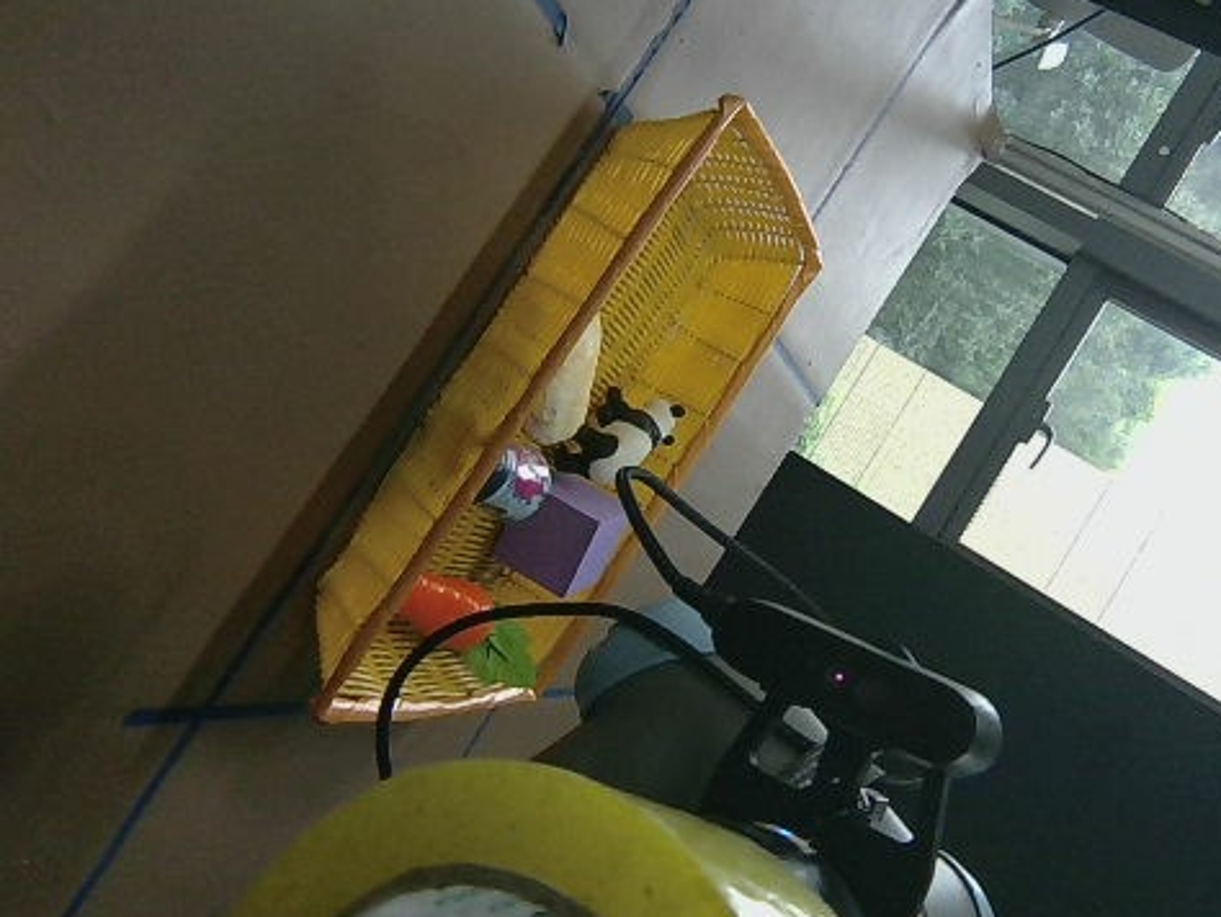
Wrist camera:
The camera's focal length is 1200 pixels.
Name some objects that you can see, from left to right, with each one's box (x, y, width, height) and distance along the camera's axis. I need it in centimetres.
yellow wicker basket: [314, 98, 505, 623]; 82.2 cm
purple box: [495, 474, 134, 124]; 78.3 cm
panda plush toy: [551, 386, 134, 101]; 81.2 cm

